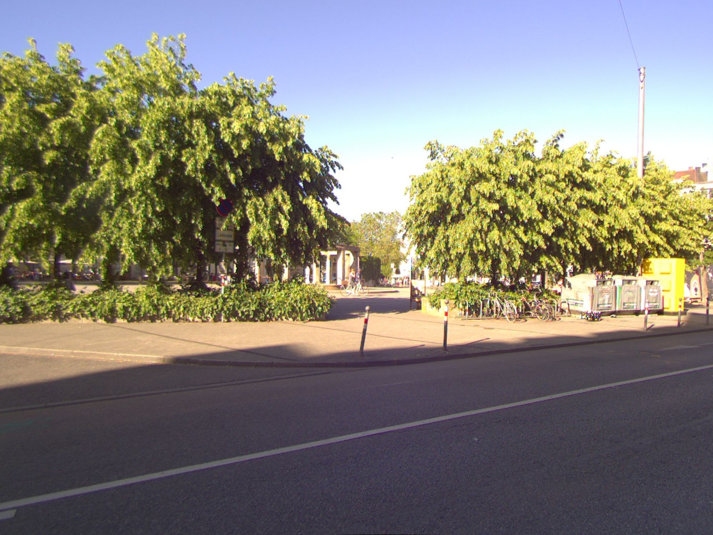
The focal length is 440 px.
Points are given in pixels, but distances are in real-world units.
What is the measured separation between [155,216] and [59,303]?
367 centimetres

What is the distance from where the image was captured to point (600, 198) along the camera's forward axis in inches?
671

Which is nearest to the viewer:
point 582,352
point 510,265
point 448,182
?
point 582,352

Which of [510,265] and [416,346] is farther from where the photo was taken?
[510,265]

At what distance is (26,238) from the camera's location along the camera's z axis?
42.4 feet

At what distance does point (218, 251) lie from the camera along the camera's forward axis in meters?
15.4

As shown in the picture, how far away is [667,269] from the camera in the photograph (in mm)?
18707

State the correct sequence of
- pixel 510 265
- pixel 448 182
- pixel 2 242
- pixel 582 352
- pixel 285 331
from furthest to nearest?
pixel 448 182
pixel 510 265
pixel 2 242
pixel 285 331
pixel 582 352

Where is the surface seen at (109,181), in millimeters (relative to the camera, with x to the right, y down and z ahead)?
(-6486, -2178, 12057)

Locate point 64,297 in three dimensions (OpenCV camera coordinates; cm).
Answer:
(-818, 82, 1294)

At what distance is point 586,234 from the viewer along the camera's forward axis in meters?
17.9

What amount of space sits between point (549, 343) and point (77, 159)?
13.4 meters

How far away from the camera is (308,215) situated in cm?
1455

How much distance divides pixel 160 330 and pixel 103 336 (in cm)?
136

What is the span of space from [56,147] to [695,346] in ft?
55.7

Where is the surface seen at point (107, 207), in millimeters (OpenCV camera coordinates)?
(-7205, -1676, 13271)

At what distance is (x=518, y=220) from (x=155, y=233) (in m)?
12.4

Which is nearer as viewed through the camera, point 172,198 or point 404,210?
point 172,198

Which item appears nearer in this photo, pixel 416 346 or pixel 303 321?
pixel 416 346

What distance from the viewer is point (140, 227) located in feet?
42.4

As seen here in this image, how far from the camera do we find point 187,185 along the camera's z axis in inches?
506

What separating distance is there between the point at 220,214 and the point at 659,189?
62.2 feet

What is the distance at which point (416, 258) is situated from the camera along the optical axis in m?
17.2
